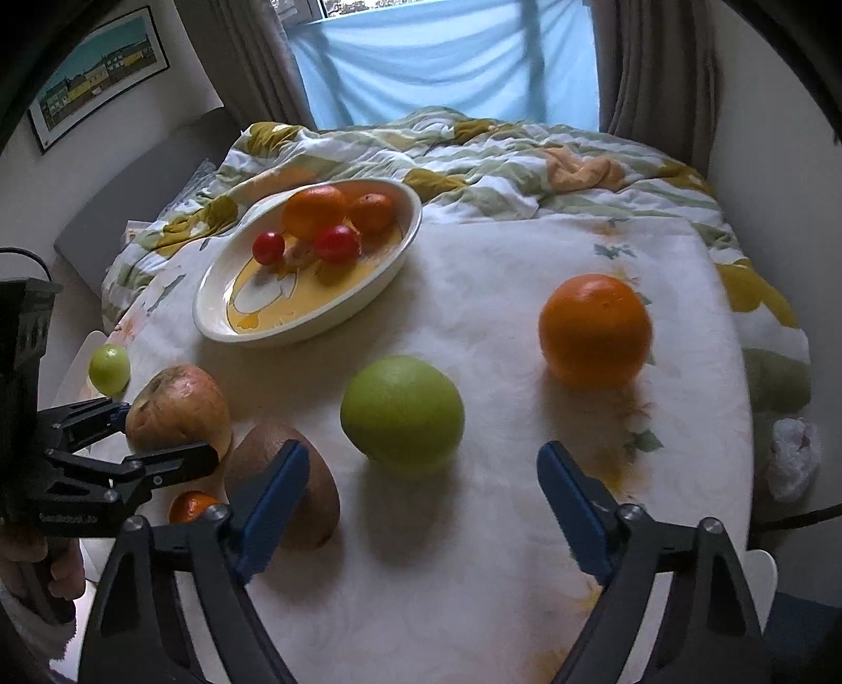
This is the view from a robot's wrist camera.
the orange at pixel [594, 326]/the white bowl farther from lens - The white bowl
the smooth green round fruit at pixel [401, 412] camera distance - 11.6 centimetres
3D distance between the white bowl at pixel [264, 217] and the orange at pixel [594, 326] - 30.8 centimetres
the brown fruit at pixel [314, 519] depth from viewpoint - 11.5 centimetres
